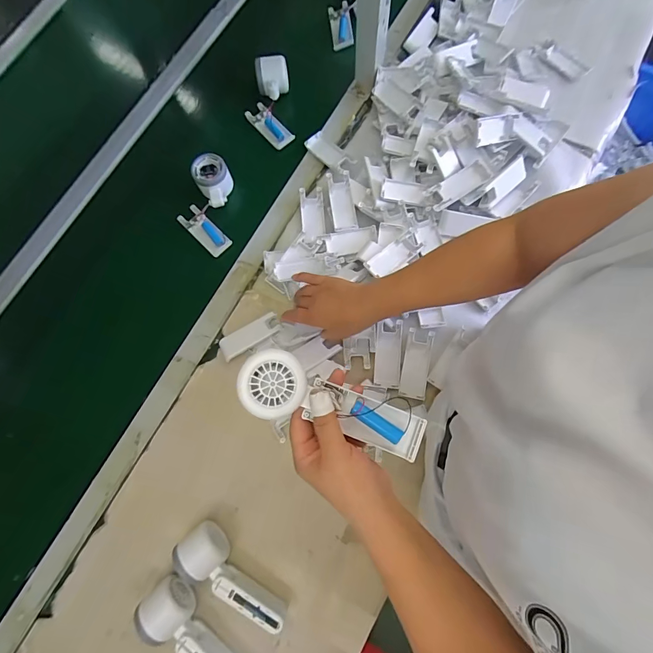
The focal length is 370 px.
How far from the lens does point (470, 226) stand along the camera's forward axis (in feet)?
1.910

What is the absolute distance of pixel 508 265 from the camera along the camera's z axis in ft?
1.205

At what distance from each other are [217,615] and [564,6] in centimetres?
116.9

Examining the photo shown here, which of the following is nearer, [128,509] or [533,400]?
[533,400]

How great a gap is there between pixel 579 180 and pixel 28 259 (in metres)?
1.096

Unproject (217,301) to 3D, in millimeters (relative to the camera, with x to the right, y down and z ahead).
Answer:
(-181, -42, 609)

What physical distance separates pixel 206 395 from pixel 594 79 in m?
0.859

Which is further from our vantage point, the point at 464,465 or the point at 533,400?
the point at 464,465

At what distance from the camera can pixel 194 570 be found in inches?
18.69

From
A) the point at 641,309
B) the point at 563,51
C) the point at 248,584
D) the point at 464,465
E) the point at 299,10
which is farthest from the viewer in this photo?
the point at 299,10

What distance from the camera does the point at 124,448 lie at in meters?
0.555

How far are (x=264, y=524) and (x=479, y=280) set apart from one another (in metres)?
0.441

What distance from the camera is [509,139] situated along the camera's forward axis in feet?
1.948

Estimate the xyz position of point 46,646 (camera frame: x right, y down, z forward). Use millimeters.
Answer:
(-373, 426, 490)

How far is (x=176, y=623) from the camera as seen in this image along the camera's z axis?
464 millimetres

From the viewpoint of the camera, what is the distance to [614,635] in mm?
164

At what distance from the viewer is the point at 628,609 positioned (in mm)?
163

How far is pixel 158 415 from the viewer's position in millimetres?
563

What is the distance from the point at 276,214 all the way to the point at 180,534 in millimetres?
517

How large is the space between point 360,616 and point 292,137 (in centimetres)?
76.3

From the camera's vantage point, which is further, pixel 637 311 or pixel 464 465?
pixel 464 465

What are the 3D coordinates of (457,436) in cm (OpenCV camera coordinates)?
(11.6, 9.6, 32.4)

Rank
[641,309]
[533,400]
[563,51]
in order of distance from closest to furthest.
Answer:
[641,309]
[533,400]
[563,51]
